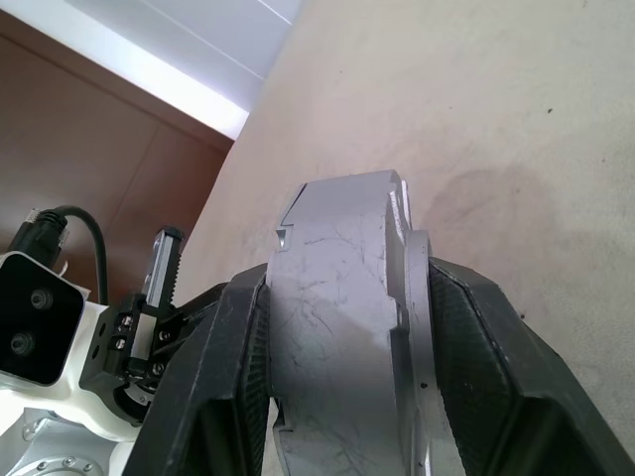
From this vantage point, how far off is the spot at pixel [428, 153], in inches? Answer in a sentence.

From where the picture was taken, the spot at pixel [428, 153] is about 8.7 inches away.

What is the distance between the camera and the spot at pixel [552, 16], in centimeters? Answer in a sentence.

The distance between the lens and the spot at pixel [552, 16] is 18.0 centimeters.

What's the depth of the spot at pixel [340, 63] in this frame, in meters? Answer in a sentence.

The depth of the spot at pixel [340, 63] is 0.426 meters.

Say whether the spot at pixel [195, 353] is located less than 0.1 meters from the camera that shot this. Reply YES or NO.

YES

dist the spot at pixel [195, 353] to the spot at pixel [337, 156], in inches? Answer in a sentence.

Taking depth into account, the spot at pixel [195, 353] and the spot at pixel [337, 156] are 11.2 inches apart.

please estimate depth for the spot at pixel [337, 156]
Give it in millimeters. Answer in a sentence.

The spot at pixel [337, 156] lies at roughly 332 millimeters from the camera.

